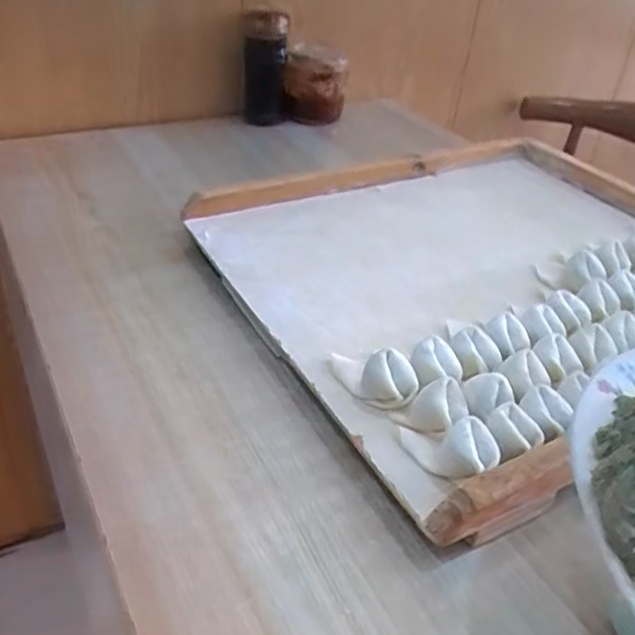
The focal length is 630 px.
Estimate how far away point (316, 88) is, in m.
0.85
